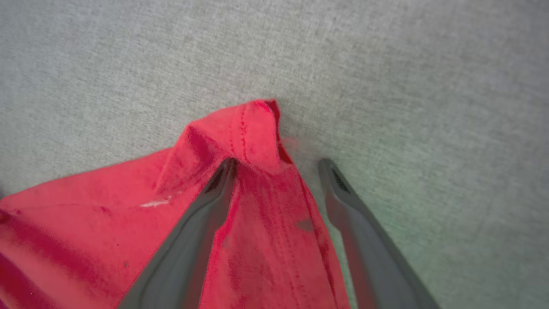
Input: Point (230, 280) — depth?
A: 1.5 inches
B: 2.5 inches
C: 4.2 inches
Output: C
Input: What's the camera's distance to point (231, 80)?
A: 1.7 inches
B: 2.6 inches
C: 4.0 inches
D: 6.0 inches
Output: C
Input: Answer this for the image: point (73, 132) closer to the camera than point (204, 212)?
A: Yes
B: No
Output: B
